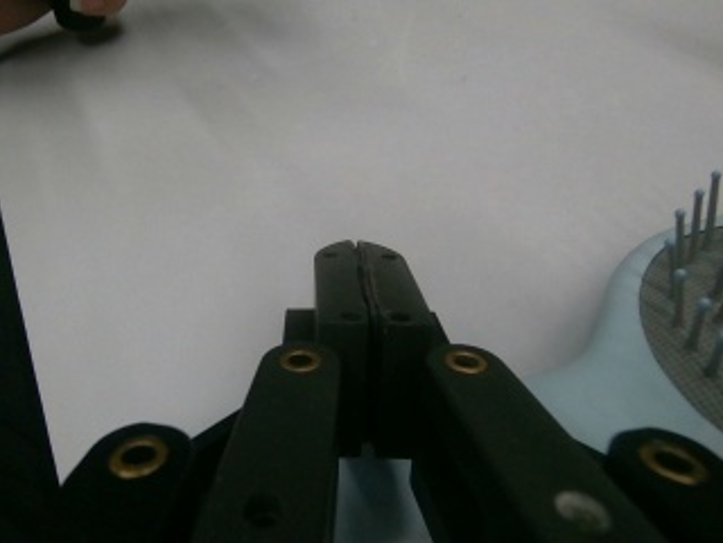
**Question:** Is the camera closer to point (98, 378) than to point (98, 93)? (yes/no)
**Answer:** yes

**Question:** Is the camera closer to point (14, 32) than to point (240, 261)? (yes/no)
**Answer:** no

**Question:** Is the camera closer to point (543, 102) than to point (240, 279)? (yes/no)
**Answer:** no

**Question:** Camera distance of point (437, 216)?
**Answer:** It's about 15.5 centimetres away.

